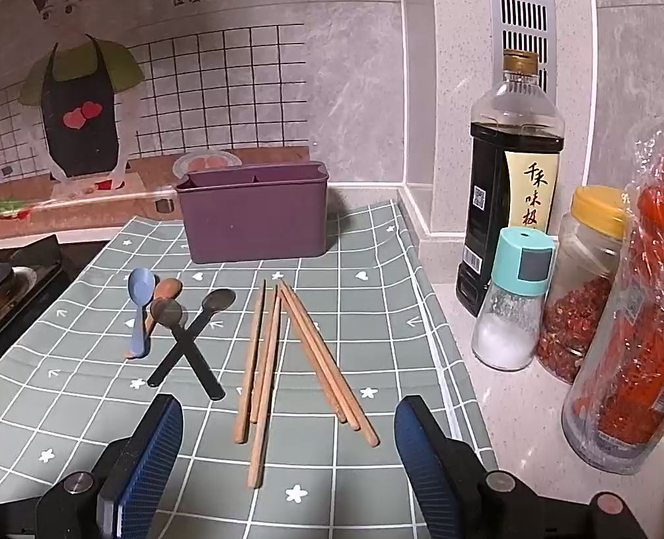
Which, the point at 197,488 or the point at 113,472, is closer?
the point at 113,472

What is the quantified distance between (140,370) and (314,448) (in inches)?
7.07

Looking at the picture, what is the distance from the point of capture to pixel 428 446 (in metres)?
0.090

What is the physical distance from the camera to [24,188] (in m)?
0.632

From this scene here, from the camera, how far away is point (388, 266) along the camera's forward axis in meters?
0.487

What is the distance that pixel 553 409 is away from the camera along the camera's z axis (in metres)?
0.292

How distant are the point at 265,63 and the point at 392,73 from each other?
18.8 cm

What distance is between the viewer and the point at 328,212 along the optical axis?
642 millimetres

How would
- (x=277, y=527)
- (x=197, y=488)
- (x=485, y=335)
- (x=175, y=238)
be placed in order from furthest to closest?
(x=175, y=238) > (x=485, y=335) > (x=197, y=488) > (x=277, y=527)

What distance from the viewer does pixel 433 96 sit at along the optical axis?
1.340 feet

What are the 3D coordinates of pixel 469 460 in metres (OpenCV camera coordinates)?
(0.033, 0.043, 0.083)

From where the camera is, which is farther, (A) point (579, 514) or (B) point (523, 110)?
(B) point (523, 110)

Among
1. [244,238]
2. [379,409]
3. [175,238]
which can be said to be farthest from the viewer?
[175,238]

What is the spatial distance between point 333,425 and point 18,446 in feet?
0.869

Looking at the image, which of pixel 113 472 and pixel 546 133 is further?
pixel 546 133

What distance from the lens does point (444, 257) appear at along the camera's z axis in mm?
459

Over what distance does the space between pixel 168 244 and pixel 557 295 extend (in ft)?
1.717

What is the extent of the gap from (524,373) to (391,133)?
41.1 cm

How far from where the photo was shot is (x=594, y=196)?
274 millimetres

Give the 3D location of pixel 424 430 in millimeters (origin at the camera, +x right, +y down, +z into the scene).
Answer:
(24, 40, 95)

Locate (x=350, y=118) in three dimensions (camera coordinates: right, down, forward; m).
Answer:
(0.032, -0.230, 0.590)

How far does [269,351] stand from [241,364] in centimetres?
2.8

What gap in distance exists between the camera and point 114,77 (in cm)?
54.6
